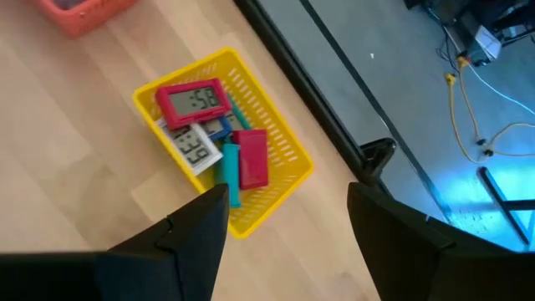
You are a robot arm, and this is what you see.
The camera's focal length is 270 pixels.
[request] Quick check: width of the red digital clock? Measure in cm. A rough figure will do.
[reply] 4
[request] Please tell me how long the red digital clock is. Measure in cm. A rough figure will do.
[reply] 6
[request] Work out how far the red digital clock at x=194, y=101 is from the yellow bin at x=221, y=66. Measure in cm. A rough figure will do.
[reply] 6
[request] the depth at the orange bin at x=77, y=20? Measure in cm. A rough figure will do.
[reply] 23
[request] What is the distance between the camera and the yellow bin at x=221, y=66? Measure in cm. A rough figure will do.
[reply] 28
